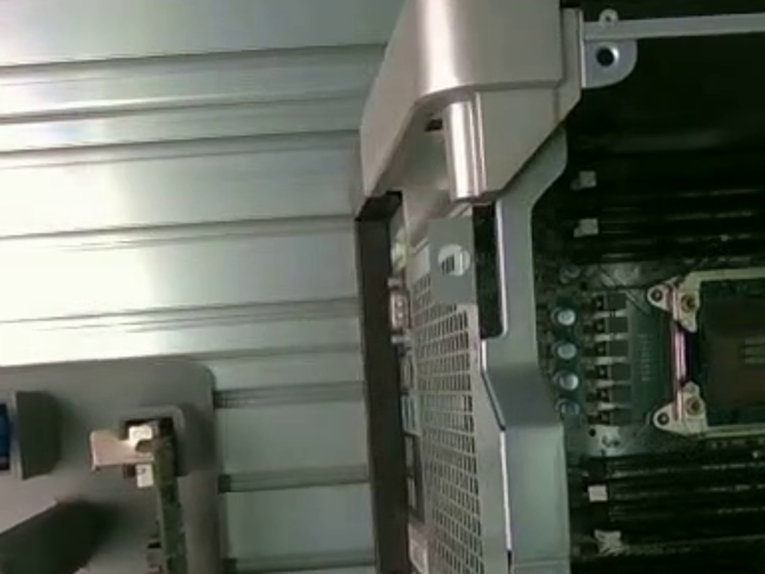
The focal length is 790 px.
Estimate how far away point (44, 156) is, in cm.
36.7
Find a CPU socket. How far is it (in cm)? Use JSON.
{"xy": [760, 341], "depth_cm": 35.4}
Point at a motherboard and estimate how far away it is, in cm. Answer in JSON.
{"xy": [734, 295], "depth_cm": 35.4}
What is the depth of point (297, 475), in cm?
37.2
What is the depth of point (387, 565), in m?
0.36
